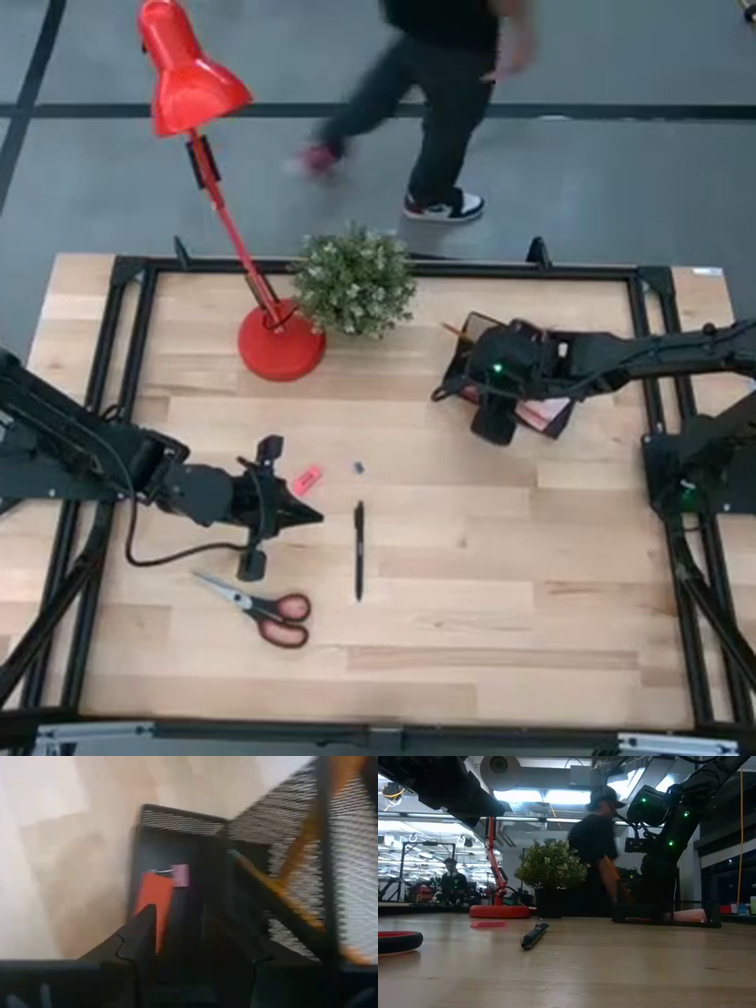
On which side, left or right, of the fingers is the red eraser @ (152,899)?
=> left
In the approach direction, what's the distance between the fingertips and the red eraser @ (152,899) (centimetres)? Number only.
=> 2.4
